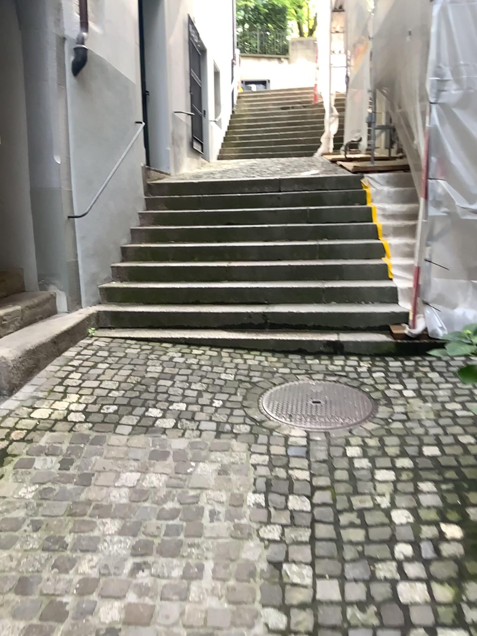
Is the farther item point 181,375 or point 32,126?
point 32,126

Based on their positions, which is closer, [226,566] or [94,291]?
[226,566]

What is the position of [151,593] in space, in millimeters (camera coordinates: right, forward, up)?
(-306, 1882, -1006)

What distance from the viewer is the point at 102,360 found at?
3.81 meters

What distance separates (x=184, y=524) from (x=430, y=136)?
3403mm

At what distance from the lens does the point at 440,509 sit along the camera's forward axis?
7.34 feet

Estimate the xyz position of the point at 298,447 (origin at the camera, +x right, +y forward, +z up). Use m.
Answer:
(0.32, 2.80, -0.72)

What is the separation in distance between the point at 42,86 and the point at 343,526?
3897 mm

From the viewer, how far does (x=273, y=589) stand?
74.4 inches

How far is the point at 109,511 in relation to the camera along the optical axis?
2.31 m

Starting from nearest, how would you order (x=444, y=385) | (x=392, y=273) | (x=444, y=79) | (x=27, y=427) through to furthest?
(x=27, y=427)
(x=444, y=385)
(x=444, y=79)
(x=392, y=273)

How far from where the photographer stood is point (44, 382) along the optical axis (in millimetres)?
3416

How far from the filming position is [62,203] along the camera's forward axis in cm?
436

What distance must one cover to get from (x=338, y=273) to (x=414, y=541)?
124 inches

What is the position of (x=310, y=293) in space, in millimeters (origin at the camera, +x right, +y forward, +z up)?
(657, 4754, 160)

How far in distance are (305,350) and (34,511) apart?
2401 mm

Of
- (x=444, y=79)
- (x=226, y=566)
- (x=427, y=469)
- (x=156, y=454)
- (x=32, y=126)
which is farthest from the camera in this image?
(x=32, y=126)

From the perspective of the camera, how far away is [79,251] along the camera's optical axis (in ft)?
15.0

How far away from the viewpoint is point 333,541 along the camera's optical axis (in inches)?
83.0

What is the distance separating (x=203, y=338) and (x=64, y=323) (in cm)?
108

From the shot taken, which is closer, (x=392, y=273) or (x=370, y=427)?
(x=370, y=427)

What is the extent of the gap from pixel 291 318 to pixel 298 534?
2.49 m

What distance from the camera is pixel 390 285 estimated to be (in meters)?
4.70
